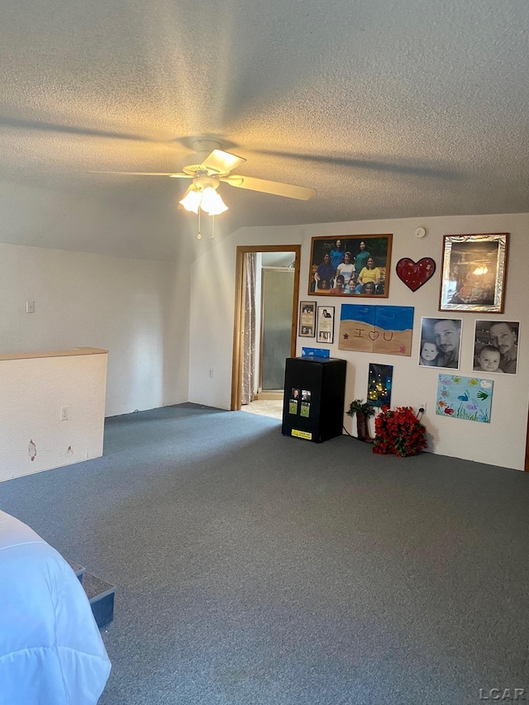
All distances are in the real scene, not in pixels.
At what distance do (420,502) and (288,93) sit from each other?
2.79 m

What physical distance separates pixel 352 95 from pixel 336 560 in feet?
7.59

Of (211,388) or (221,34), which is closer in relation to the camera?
(221,34)

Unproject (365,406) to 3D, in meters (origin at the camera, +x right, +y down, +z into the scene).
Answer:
(1.03, 0.55, 5.14)

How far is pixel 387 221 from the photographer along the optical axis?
195 inches

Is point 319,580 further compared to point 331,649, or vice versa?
point 319,580

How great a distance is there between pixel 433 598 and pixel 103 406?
9.82 ft

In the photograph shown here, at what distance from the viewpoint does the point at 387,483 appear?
3951mm

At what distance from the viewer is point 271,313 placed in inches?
289

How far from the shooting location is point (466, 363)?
4.62 m

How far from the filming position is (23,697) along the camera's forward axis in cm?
138

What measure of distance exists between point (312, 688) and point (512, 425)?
10.9ft

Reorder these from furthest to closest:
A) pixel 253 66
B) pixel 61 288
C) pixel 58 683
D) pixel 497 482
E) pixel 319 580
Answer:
pixel 61 288, pixel 497 482, pixel 319 580, pixel 253 66, pixel 58 683

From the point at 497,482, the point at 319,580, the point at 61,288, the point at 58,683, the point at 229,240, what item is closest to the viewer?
the point at 58,683

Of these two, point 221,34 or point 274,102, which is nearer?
point 221,34

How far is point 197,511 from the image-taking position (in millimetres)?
3307

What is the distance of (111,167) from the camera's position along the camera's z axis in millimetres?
3430

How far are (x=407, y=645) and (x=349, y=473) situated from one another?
2.03 meters

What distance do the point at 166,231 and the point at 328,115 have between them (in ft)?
11.1

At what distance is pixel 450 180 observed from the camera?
133 inches

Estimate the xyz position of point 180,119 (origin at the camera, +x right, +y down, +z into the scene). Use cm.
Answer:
(-41, -114, 247)

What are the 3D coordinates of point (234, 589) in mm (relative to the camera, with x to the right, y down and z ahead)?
(-148, 1164, 2469)

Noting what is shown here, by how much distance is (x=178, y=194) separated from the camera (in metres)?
4.18
